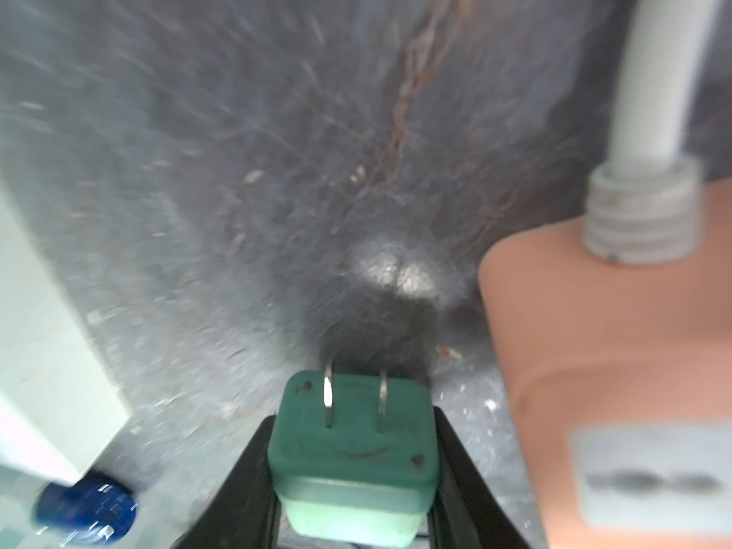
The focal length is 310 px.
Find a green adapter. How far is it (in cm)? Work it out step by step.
Location: (353, 439)
Endpoints: (269, 443), (439, 467)
Span in the image = √((439 - 269)² + (467 - 443)²) = 172 px
Actual span ≈ 3.9 cm
Distance = focal length × actual span / span in the image = 310 × 3.9 / 172 = 7.0 cm
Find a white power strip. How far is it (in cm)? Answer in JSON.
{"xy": [15, 385], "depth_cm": 10.3}
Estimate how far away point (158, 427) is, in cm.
16.7
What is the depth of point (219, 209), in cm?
8.0
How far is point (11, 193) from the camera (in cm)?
9.3
